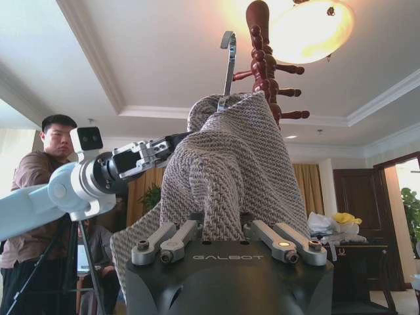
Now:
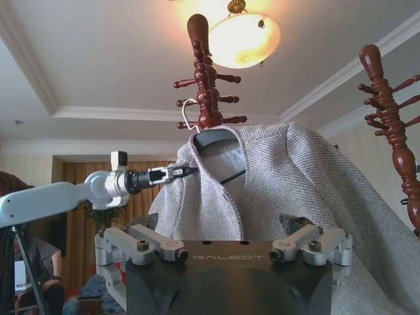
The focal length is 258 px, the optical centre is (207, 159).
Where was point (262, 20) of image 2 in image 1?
[332, 7]
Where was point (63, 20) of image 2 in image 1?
[130, 23]
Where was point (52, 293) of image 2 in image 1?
[109, 279]
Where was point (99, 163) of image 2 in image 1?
hidden
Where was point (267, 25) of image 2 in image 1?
[338, 12]
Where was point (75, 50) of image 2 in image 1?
[139, 51]
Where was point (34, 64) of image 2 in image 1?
[105, 66]
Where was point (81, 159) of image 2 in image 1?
hidden
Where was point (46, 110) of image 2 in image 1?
[114, 109]
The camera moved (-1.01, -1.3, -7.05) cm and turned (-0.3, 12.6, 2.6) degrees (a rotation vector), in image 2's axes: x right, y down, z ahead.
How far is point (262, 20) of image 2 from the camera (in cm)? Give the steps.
In image 1: (332, 7)
Lens distortion: small
Corrected for the turn = (332, 7) rotated by (0.3, -12.6, -2.6) degrees = (262, 12)
Disparity in y = 12 - 20 = -8 px, too small to triangulate
Estimated depth ~ 166.6 cm
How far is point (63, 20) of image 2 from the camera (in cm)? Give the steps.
In image 1: (130, 23)
Lens distortion: small
Corrected for the turn = (130, 23) rotated by (0.3, -12.6, -2.6) degrees = (55, 13)
Disparity in x = 55 - 63 = -8 px, too small to triangulate
Estimated depth ~ 201.0 cm
